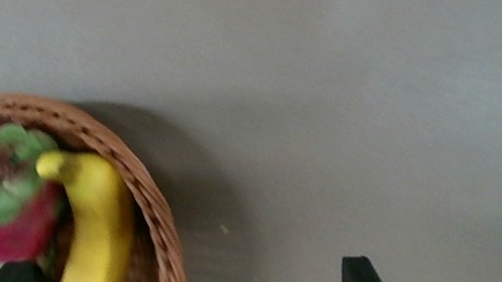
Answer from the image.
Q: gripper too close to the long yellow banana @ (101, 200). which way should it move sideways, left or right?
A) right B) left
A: A
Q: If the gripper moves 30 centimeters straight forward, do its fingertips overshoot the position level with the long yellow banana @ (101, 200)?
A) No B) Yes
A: B
